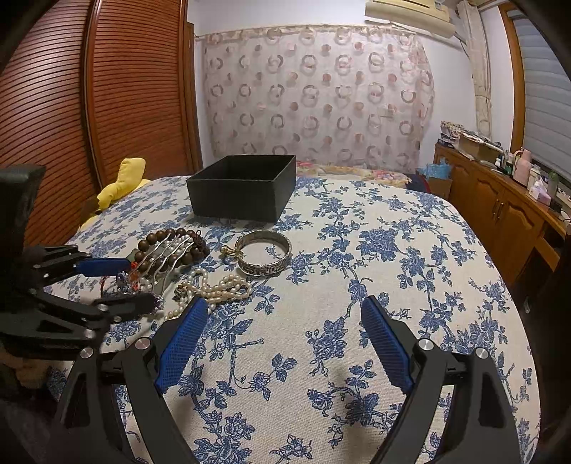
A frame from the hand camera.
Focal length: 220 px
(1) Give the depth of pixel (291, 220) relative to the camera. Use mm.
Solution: 284 mm.
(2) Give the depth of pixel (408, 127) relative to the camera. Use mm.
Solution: 1647 mm.
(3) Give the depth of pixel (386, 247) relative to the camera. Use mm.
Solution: 231 mm.
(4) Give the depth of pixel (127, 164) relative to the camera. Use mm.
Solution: 577 mm.
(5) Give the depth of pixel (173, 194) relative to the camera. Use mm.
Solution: 384 mm.
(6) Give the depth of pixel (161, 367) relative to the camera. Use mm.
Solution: 60 mm.
